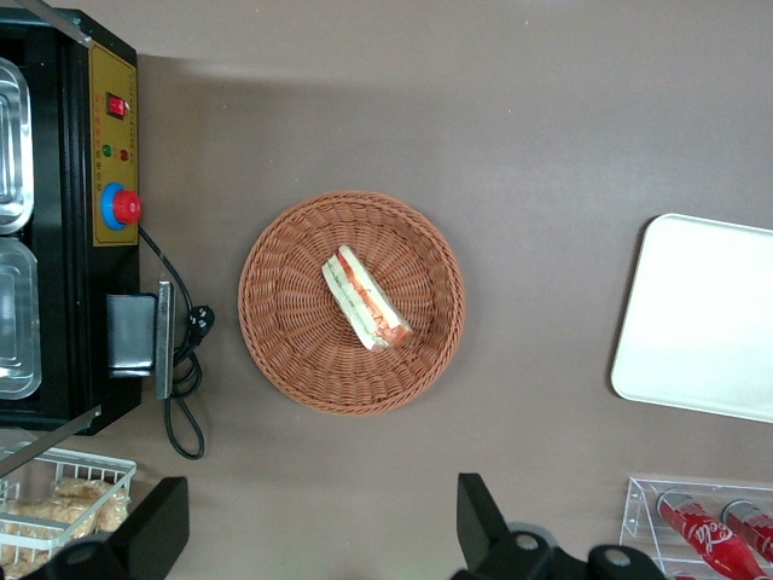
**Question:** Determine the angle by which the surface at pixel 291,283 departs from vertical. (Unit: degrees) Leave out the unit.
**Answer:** 87

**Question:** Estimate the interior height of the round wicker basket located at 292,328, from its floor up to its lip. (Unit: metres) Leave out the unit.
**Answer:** 0.04

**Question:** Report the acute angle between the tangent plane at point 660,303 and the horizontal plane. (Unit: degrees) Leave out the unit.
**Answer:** 0

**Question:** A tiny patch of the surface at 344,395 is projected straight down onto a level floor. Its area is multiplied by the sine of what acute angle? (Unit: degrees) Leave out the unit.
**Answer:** 41

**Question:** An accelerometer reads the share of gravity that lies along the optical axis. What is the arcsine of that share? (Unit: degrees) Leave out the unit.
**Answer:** 84

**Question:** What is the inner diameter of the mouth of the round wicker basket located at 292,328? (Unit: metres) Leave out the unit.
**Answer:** 0.27

